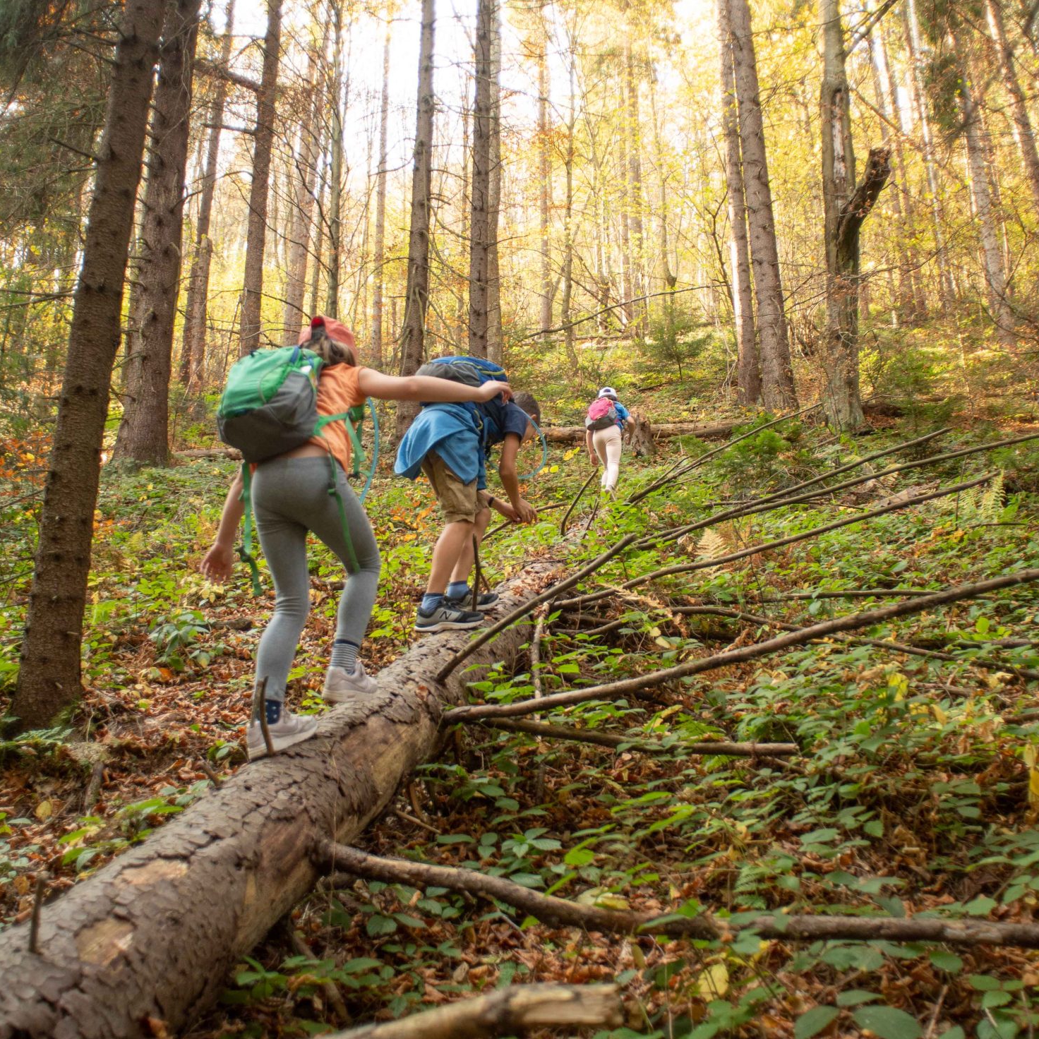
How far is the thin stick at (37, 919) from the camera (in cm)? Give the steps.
Edge pixels: (40, 875), (32, 954)
True size ≈ 19.0 cm
Size in the image = √((40 - 32)² + (954 - 875)²) = 79 px
Focal length ≈ 890 px
Distance from the camera = focal length · true size / size in the image = 890 · 19.0 / 79 = 214.1 cm
